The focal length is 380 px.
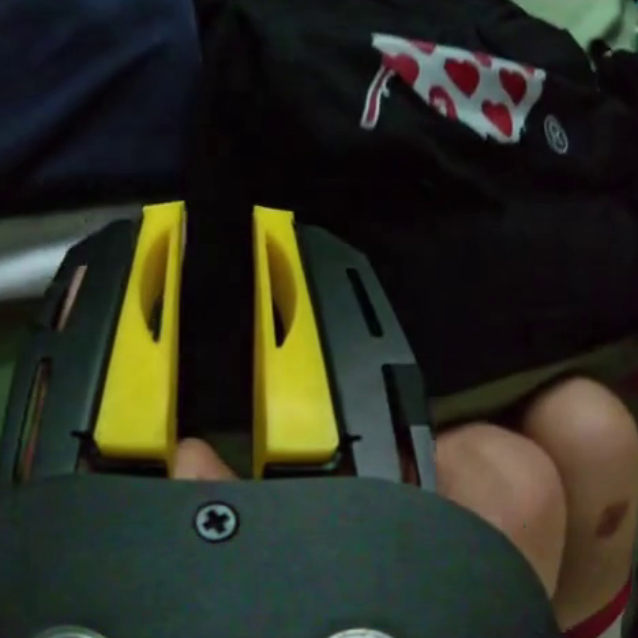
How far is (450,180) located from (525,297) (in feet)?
0.48

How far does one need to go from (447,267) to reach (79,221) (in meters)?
0.32

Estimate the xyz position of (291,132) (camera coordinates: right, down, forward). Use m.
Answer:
(-0.018, -0.143, 0.275)

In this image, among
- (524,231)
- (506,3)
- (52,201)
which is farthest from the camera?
(506,3)

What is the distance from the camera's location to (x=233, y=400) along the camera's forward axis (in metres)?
0.29

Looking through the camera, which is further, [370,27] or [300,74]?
[370,27]

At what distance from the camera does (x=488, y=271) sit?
37.1 cm

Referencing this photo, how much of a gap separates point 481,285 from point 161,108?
12.88 inches

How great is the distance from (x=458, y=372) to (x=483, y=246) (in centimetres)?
12.4

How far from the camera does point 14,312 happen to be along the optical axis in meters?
0.22

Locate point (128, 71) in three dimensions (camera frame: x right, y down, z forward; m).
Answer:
(-0.131, -0.175, 0.211)

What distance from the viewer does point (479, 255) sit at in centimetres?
36.9

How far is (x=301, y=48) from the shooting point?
280mm

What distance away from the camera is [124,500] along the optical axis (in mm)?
52

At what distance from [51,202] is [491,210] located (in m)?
0.40

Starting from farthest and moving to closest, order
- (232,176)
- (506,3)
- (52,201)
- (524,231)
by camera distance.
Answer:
(506,3) > (524,231) > (232,176) > (52,201)

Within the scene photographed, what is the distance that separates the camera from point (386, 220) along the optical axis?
13.15 inches

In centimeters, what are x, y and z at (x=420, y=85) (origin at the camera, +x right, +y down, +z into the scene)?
(11.3, -22.4, 33.6)

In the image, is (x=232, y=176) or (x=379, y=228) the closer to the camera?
(x=232, y=176)

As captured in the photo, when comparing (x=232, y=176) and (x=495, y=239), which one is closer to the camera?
(x=232, y=176)

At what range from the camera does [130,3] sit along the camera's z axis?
0.686 feet

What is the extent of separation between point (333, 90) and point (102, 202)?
21.3cm

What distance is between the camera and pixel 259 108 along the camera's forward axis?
0.859 ft
